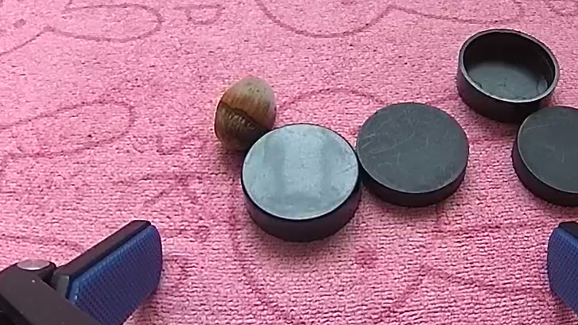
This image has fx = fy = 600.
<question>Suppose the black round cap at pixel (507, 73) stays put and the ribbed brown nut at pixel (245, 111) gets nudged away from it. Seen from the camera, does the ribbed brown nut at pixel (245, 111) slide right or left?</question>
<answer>Left.</answer>
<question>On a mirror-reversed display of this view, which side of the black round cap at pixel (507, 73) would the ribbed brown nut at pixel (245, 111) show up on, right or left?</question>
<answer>Right.</answer>
